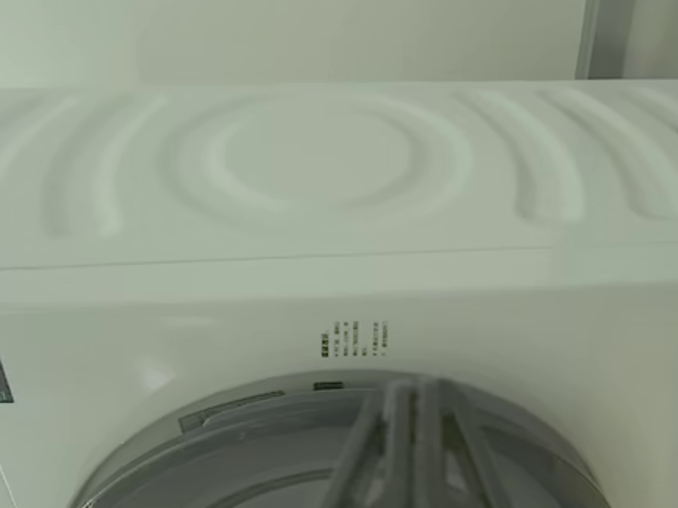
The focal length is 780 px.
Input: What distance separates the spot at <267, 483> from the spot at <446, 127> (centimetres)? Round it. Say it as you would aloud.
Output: Thirty-seven centimetres
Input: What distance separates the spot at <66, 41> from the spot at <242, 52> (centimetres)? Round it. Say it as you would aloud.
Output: Twenty-two centimetres
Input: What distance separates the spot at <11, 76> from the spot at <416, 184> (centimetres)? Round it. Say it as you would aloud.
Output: Sixty-nine centimetres
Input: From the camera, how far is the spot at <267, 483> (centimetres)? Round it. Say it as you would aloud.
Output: Fifty-six centimetres
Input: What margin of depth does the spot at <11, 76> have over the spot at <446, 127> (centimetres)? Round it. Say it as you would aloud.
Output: Thirty-five centimetres
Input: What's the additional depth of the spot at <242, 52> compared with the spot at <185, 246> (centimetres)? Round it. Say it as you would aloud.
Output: Fifty-three centimetres
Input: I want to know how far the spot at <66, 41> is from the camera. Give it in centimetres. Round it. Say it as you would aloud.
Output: One hundred seven centimetres
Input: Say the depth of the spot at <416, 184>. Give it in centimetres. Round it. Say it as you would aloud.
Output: Sixty-three centimetres
